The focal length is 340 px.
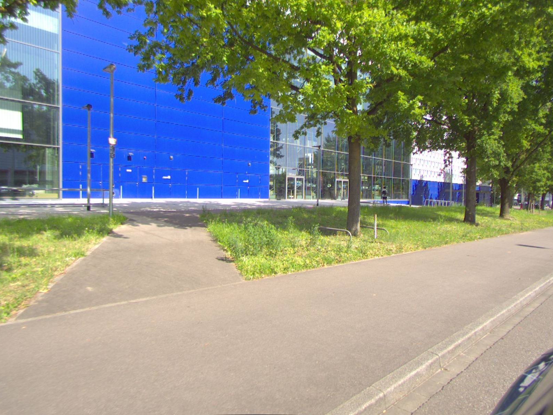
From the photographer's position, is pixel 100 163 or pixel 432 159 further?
pixel 432 159

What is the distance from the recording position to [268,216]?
13488 millimetres

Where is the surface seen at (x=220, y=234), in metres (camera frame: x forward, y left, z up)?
(8.21, 1.35, -0.64)

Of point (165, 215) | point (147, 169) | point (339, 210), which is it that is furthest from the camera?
point (147, 169)

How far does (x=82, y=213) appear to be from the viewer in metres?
12.0

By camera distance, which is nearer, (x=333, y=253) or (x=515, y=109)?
(x=333, y=253)

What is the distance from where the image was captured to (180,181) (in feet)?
80.5

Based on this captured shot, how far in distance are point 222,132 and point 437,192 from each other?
43966mm

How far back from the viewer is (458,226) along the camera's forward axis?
16322mm

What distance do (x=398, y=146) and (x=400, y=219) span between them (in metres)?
7.85

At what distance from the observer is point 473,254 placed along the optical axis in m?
9.37

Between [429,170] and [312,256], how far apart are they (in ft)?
178

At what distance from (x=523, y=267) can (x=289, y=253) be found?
5155 mm

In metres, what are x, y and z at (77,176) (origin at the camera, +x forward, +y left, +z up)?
(19.70, 11.83, 1.77)

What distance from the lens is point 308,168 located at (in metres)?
35.0

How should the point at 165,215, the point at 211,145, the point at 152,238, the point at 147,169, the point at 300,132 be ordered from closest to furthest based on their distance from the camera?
the point at 152,238, the point at 165,215, the point at 300,132, the point at 147,169, the point at 211,145

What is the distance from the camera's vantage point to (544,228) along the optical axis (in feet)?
64.2

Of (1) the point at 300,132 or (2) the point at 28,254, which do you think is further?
(1) the point at 300,132

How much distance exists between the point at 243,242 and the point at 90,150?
17.7 metres

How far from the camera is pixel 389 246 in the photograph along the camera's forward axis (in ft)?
30.7

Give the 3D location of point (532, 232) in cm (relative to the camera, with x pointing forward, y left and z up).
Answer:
(1697, -1206, -112)

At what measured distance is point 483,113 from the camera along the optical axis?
17459mm

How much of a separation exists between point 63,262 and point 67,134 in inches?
670
